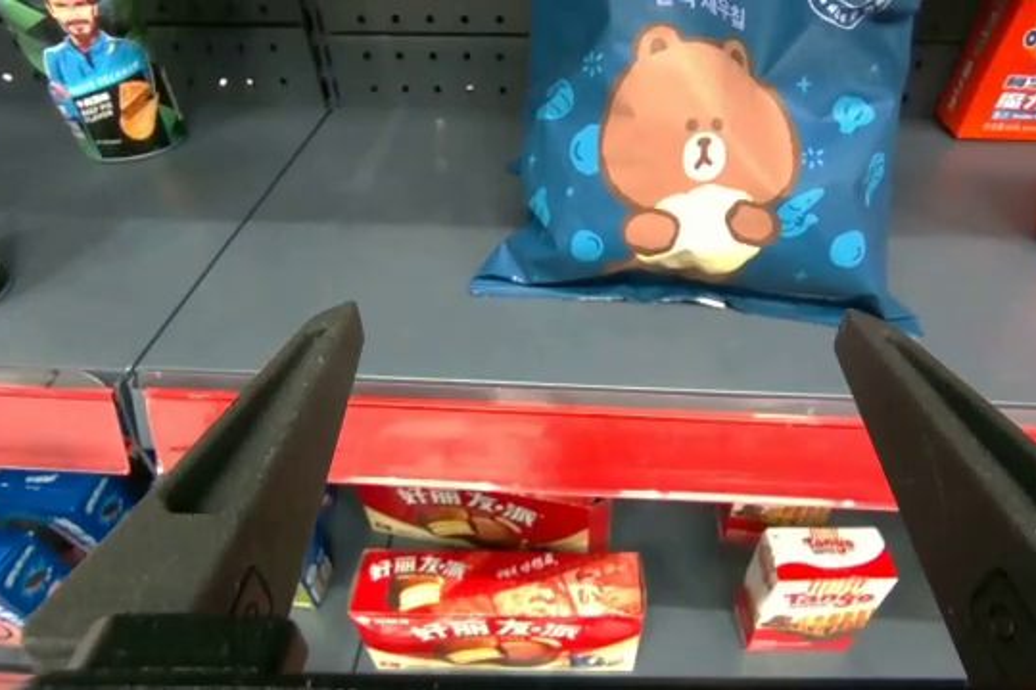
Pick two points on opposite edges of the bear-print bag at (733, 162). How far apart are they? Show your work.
True size ≈ 17.1 cm
Endpoints: (520, 160), (890, 164)
Size in the image = √((890 − 520)² + (164 − 160)²) = 370 px
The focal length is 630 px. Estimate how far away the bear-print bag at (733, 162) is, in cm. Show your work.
Depth = focal length × true size ÷ size in the image = 630 × 17.1 ÷ 370 = 29.1 cm
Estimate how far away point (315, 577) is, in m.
0.619
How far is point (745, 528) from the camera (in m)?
0.671
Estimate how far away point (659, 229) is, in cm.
29.4
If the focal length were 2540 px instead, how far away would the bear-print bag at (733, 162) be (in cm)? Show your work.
Depth = focal length × true size ÷ size in the image = 2540 × 17.1 ÷ 370 = 117.4 cm
